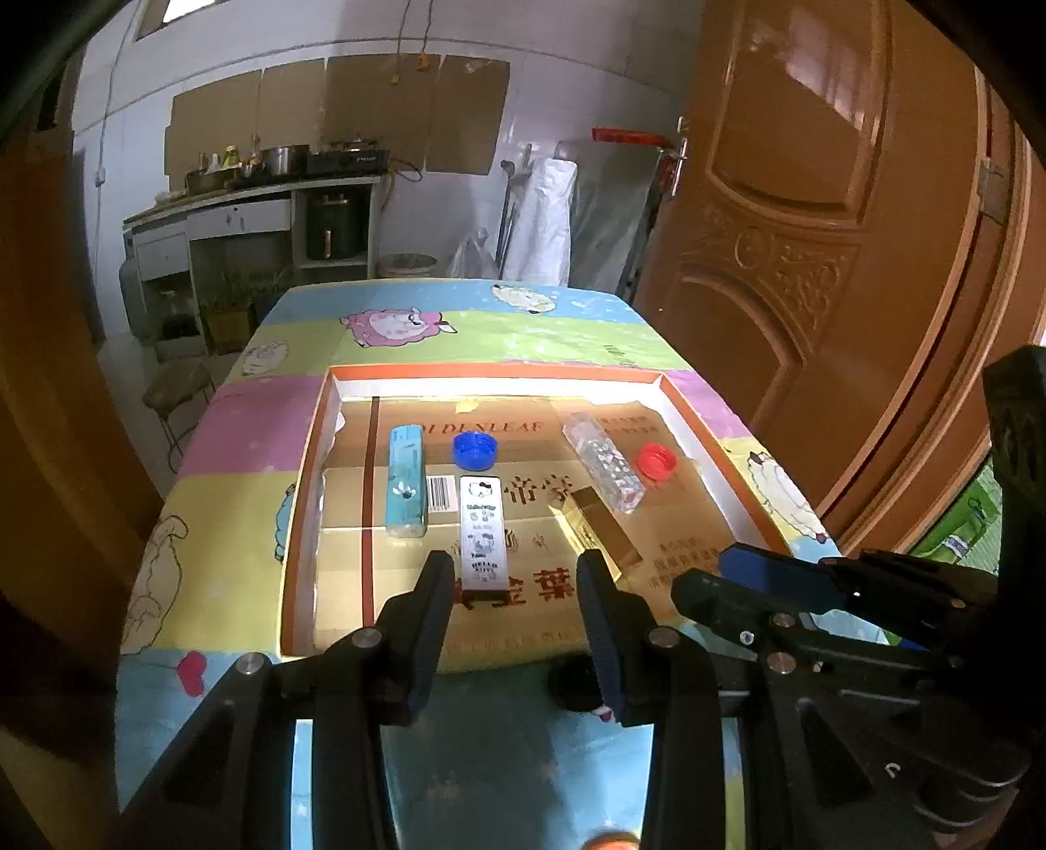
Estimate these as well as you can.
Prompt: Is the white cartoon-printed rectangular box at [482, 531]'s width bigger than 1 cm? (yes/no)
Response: Yes.

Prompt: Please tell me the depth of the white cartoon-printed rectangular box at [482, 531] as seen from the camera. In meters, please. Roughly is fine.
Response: 0.22 m.

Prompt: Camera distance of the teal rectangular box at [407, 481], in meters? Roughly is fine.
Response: 0.23 m.

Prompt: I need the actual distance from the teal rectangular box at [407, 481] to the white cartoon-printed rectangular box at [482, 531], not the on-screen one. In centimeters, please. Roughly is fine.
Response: 6 cm.

